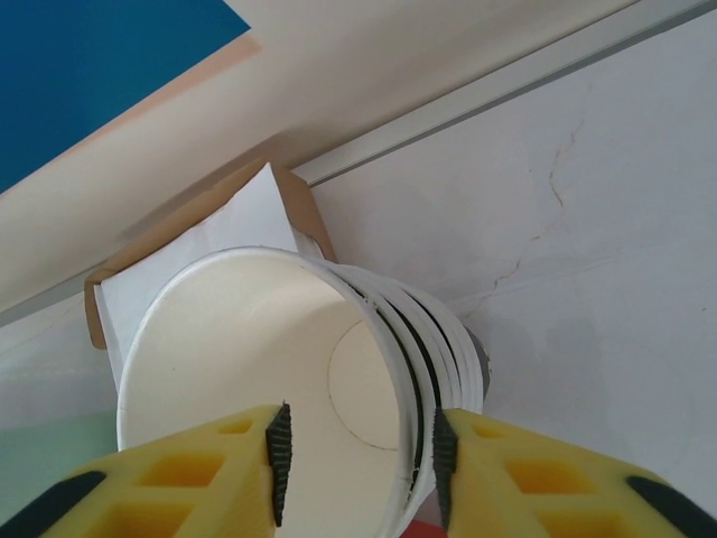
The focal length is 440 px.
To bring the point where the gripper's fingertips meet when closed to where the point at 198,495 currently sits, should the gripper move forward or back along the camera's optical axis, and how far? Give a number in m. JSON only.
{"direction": "back", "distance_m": 0.036}

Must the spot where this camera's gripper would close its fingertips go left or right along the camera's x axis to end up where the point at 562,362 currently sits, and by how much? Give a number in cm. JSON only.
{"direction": "right", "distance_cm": 12.4}

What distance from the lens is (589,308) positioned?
26.3 centimetres

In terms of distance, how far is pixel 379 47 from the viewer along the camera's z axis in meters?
0.276

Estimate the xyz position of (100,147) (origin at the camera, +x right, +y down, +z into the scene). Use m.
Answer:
(-0.178, -0.085, 0.304)

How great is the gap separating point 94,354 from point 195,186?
217mm

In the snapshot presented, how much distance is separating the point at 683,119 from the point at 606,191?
0.057 m

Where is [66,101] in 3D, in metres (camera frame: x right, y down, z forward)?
(-0.171, -0.099, 0.258)

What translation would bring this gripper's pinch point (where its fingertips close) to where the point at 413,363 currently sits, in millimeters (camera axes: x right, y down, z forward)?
(13, -10, 16)

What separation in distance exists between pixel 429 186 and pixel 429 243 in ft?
0.137

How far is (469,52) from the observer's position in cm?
30.0

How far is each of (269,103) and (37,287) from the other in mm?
398

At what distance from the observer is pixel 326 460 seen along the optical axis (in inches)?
6.46

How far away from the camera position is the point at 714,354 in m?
0.235

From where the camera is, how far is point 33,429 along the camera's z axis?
33.3cm

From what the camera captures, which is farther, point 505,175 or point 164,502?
point 505,175

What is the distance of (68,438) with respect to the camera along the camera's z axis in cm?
33.9

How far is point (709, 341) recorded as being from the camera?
0.236m

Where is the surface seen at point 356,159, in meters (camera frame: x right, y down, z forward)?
(0.000, -0.088, 0.355)

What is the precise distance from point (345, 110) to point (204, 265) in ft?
0.797

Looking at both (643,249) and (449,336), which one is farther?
(643,249)

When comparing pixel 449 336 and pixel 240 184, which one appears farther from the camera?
pixel 240 184

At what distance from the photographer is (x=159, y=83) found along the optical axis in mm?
263

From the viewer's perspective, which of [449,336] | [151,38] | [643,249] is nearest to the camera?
[449,336]

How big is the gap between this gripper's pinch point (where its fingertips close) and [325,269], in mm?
38

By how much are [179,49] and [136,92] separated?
0.145 ft

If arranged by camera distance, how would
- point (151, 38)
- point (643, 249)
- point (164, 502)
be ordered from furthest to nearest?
1. point (643, 249)
2. point (151, 38)
3. point (164, 502)
